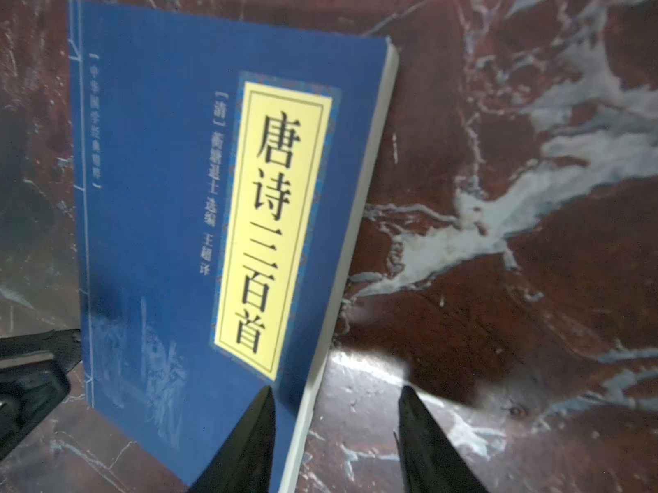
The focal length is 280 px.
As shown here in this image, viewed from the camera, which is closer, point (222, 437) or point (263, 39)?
point (263, 39)

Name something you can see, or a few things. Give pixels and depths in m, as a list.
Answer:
- cover (159,214): 0.111 m

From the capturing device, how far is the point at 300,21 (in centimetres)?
8.9

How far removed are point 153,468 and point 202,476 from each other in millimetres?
155

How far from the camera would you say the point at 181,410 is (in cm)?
13.0

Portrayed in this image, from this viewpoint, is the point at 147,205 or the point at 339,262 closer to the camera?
the point at 339,262

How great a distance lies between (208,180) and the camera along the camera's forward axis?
0.325 ft

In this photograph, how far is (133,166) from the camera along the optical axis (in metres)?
0.112

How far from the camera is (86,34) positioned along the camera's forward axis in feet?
0.355

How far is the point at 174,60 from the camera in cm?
9.5

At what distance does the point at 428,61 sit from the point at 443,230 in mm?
47

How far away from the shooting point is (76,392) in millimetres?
182

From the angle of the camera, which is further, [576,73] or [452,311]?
[452,311]

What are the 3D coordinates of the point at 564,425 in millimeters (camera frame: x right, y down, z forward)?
(76, 54, 88)

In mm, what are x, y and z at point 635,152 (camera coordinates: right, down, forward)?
(78, -22, 69)

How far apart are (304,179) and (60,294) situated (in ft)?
0.576

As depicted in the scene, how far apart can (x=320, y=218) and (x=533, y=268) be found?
0.215 ft

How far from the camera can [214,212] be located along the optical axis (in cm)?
10.1
